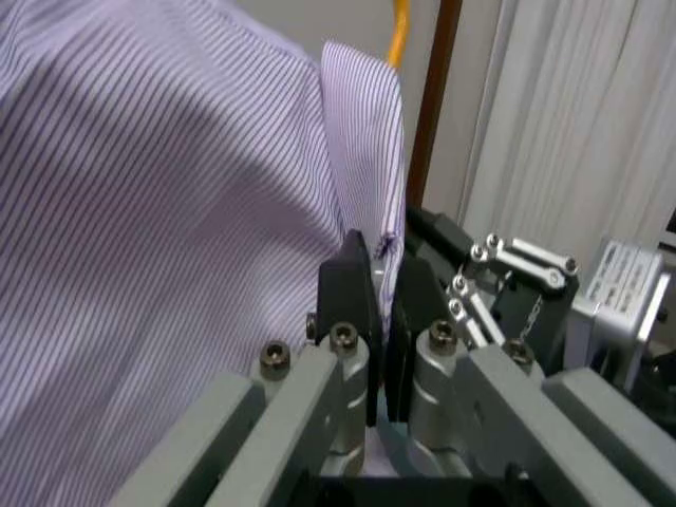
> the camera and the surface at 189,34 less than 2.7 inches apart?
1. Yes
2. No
2
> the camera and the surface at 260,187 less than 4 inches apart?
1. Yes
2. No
2
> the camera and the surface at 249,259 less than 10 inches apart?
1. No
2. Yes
2
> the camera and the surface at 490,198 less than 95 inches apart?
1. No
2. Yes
2
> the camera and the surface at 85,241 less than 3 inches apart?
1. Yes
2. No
2
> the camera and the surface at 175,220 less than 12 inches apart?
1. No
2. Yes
2
